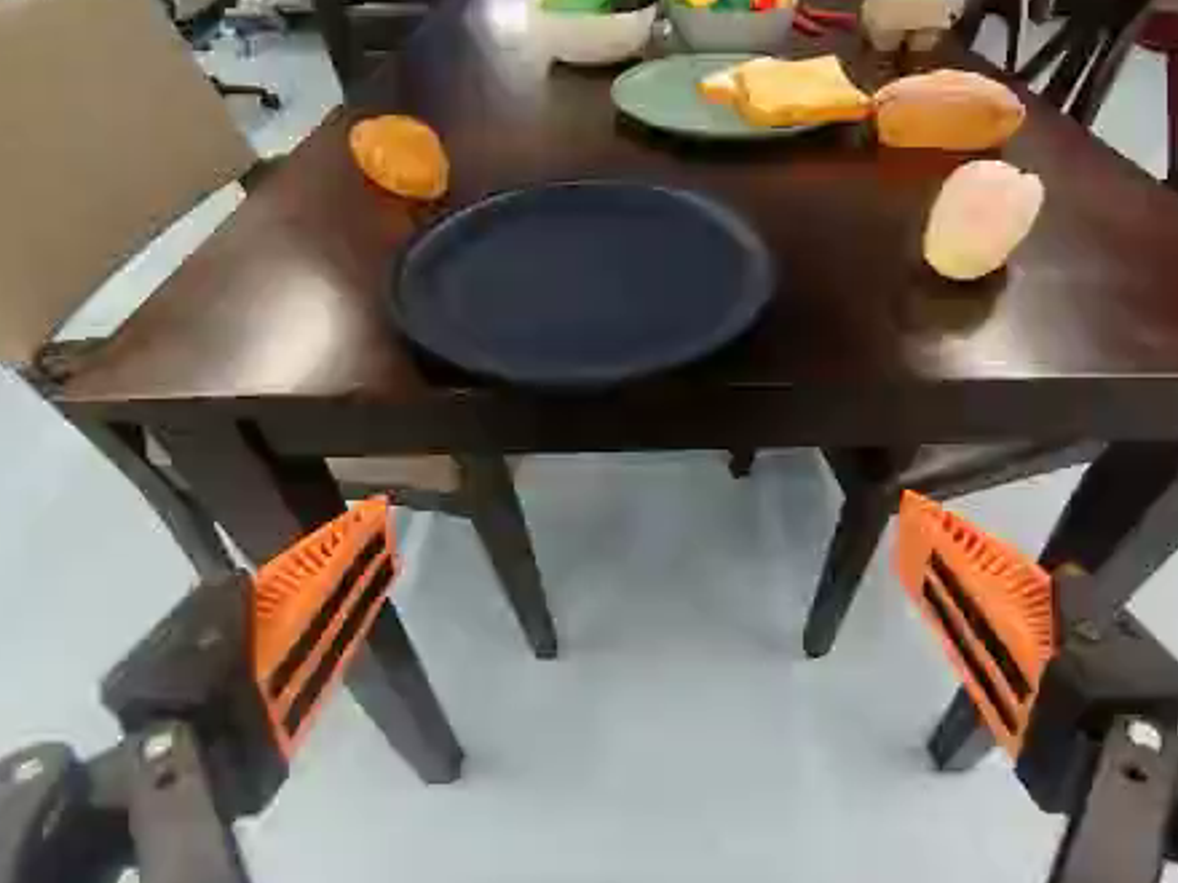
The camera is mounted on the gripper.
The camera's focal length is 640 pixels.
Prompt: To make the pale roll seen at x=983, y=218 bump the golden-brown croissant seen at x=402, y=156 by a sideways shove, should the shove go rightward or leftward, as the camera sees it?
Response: Leftward

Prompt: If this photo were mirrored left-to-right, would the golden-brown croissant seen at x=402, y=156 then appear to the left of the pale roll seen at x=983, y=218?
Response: No

